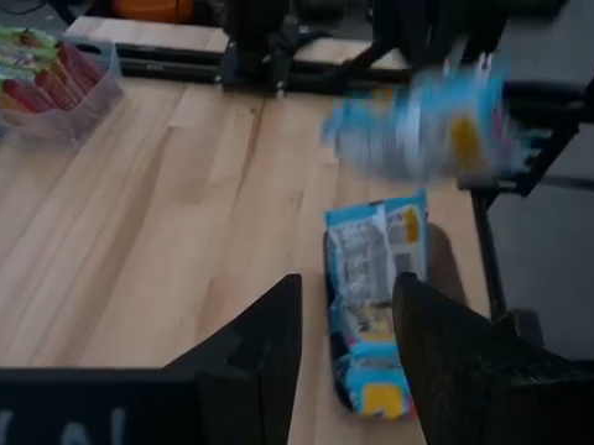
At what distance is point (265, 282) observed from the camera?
0.490 m

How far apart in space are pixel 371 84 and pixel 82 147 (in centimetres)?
49.0

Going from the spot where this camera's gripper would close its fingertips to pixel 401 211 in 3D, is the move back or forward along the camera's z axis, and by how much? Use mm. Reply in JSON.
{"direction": "forward", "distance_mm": 318}

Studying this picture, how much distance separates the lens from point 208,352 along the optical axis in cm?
6.4

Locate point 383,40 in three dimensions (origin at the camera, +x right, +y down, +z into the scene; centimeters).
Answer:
(6.3, -13.2, 28.8)

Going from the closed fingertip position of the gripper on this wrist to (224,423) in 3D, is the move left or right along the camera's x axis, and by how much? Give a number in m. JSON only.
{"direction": "left", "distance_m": 0.023}

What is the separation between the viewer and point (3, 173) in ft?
1.926

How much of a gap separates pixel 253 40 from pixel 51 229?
1.355 ft

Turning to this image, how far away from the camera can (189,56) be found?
2.490 ft

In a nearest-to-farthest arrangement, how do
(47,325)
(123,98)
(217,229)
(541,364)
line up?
(541,364) < (47,325) < (217,229) < (123,98)

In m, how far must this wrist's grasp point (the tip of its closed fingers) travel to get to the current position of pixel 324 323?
0.363

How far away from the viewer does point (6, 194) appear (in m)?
0.563

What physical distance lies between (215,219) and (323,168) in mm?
180

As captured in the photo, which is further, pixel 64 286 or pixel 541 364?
pixel 64 286

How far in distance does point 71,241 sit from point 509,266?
1516mm

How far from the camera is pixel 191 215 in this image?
0.551 m

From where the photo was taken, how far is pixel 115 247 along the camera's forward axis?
1.691 ft

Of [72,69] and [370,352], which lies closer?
[370,352]

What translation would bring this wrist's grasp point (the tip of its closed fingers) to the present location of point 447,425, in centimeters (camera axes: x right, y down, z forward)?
(1.2, 1.7, -3.7)

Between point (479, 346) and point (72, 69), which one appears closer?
point (479, 346)

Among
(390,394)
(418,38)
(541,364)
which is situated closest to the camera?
(541,364)

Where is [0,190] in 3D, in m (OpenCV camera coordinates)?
(-0.407, -0.043, 0.566)

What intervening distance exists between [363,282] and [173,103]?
18.59 inches

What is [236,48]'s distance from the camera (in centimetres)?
67.5

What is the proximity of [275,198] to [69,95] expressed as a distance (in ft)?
1.090

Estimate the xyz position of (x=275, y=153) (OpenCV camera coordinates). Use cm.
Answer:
(-3.3, -10.7, 62.8)

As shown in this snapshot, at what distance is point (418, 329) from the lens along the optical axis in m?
0.084
